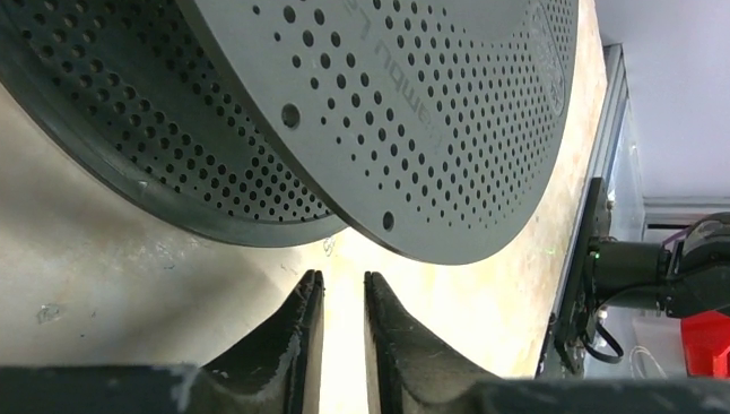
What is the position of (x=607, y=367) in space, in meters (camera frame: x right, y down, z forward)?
(0.280, 0.185, 0.569)

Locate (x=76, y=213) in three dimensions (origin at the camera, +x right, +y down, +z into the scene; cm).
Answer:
(-6.7, 0.1, 10.9)

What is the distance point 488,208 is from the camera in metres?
0.129

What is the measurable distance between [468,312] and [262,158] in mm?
176

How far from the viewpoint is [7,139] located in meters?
0.098

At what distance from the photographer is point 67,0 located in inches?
4.12

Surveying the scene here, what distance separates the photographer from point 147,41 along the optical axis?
0.119 meters

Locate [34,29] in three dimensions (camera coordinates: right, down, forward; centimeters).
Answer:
(-7.0, -3.7, 10.0)

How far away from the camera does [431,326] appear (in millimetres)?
244

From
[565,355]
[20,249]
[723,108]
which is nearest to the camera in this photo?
[20,249]

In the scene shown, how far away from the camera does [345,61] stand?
8.2 cm

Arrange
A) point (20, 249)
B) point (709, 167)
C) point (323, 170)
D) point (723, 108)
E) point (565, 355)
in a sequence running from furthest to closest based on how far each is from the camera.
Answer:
point (709, 167) > point (723, 108) > point (565, 355) > point (20, 249) > point (323, 170)

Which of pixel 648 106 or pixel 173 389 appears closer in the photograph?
pixel 173 389

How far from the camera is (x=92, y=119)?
10.9cm

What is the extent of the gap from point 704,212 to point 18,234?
2.930 feet

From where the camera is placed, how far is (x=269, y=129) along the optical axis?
0.230 ft

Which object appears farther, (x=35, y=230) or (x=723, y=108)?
(x=723, y=108)

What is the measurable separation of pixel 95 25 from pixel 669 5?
2.133ft

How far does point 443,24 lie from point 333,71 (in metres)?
0.041

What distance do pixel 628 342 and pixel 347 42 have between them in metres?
0.754

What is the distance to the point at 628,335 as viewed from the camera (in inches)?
27.54

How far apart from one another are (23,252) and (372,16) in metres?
0.087

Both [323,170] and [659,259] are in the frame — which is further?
[659,259]
